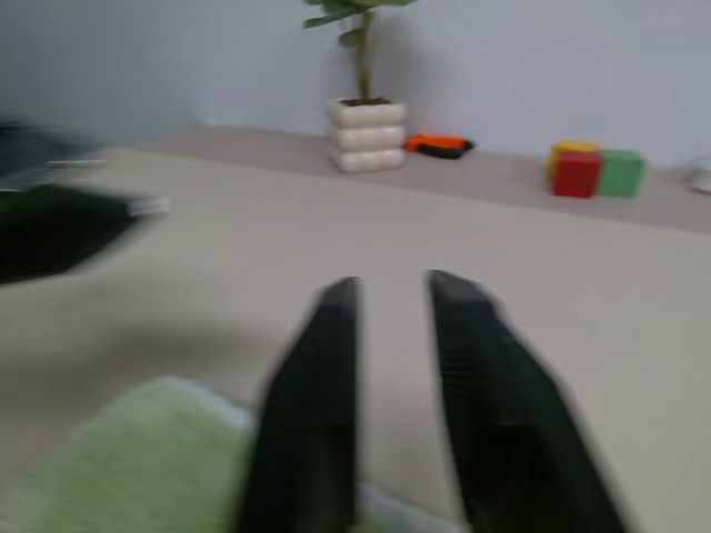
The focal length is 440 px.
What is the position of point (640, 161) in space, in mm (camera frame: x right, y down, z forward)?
(285, -101, 434)

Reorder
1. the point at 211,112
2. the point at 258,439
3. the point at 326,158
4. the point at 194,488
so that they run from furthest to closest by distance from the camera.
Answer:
the point at 211,112
the point at 326,158
the point at 194,488
the point at 258,439

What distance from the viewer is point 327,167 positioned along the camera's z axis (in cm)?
57.0

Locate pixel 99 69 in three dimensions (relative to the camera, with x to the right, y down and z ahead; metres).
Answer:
(-0.502, -0.385, 0.862)

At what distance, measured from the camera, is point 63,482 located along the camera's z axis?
0.483 feet

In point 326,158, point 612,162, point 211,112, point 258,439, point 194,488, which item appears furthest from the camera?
point 211,112

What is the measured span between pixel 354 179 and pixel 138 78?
0.58 metres

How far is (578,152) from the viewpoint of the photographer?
0.46 m

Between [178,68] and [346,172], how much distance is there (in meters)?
0.47

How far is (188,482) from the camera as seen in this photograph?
0.477 feet

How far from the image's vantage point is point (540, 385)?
0.210 feet

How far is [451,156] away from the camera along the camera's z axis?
1.945 ft

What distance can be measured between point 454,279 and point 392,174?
1.514 ft

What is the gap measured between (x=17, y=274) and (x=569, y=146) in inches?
20.01

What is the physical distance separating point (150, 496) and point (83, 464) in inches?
1.21

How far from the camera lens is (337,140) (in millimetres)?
543

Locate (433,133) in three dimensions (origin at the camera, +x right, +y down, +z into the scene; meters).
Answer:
(0.119, -0.191, 0.646)

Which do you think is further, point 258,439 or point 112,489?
point 112,489

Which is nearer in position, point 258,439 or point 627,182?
point 258,439

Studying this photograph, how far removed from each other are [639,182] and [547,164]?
0.12m

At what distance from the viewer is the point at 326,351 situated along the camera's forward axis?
0.07 m

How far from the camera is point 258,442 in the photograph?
6.0cm
